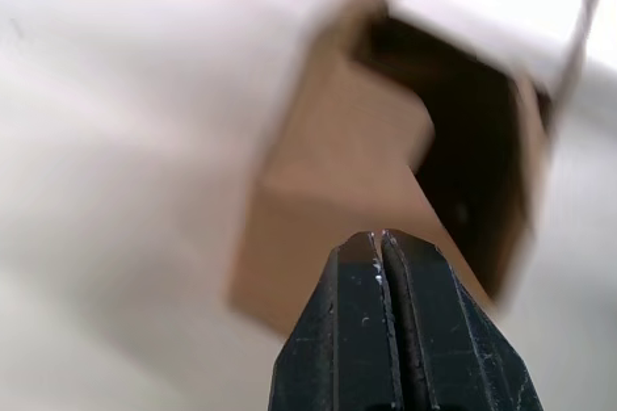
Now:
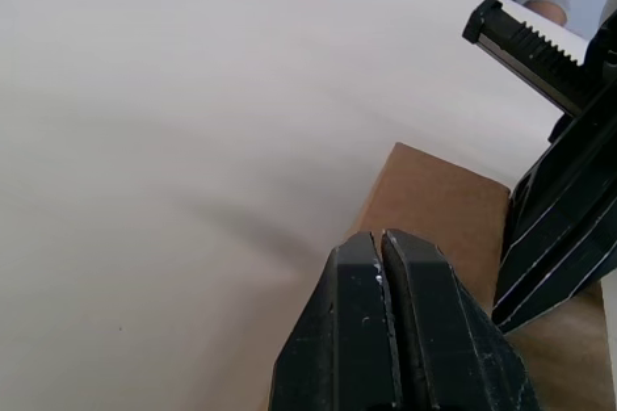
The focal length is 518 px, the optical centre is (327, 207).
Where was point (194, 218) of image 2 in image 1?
[225, 100]
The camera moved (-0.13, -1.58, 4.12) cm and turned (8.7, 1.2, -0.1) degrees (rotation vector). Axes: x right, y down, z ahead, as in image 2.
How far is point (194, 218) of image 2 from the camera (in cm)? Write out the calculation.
In image 1: (225, 100)
Lens distortion: small
With the camera's turn undone = (225, 100) rotated by (-8.7, -1.2, 0.1) degrees = (216, 180)
Parallax in y = 180 - 218 = -38 px
Pixels from centre = 180 - 207 = -27 px
Depth = (focal length * move down - pixels from centre * move ahead) / parallax = (518 * (-1.58) - (-27) * 4.12) / (-38) = (-818.44 - (-111.24)) / (-38) = -707.2 / (-38) = 18.6 cm
